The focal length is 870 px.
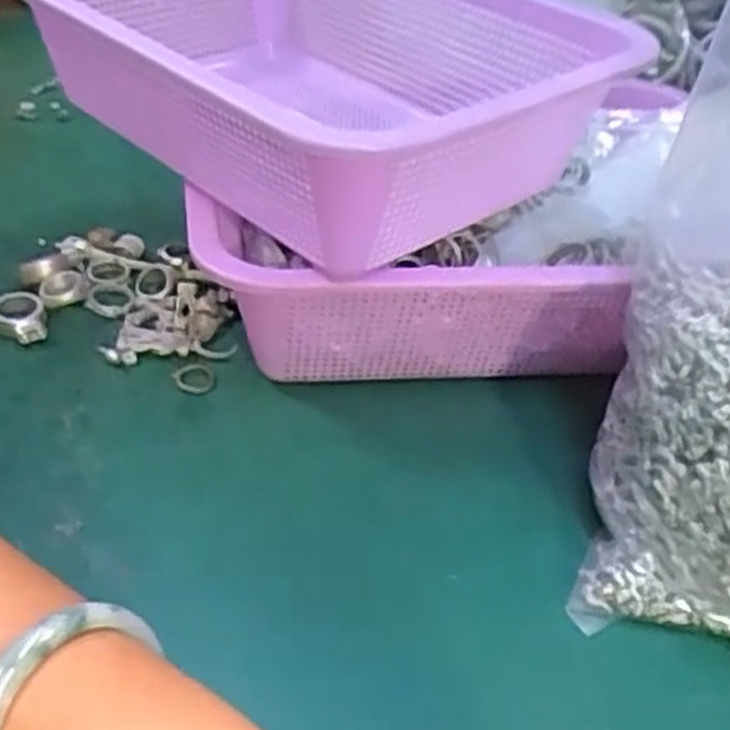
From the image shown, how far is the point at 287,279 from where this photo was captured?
34.4 centimetres

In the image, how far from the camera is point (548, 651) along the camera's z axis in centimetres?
32.0

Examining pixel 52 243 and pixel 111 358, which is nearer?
pixel 111 358

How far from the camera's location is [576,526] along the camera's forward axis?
365mm

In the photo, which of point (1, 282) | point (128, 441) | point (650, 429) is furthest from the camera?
point (1, 282)

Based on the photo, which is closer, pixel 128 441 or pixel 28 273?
pixel 128 441

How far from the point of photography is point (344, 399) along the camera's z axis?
418 mm

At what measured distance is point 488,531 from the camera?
358 millimetres

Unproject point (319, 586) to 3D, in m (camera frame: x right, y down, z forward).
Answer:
(-0.018, 0.086, 0.338)

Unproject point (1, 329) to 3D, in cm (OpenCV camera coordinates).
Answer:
(-17.7, -1.7, 41.8)

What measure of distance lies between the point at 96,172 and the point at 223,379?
0.224 metres

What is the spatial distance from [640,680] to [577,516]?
0.075m

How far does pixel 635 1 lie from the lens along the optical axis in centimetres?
62.4

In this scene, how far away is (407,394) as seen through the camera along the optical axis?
1.386ft

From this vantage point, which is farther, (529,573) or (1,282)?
(1,282)

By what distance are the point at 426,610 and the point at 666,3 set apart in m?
0.447

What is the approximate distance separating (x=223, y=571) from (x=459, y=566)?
9.2cm

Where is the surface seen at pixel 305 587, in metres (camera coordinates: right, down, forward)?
(-0.023, 0.087, 0.337)

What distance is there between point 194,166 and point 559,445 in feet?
0.660

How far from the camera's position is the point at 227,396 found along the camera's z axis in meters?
0.410

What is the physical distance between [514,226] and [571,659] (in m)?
0.245

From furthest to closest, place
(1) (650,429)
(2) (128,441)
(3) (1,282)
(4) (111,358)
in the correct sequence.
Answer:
(3) (1,282) > (4) (111,358) > (2) (128,441) > (1) (650,429)

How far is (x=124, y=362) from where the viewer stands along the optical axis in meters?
0.415
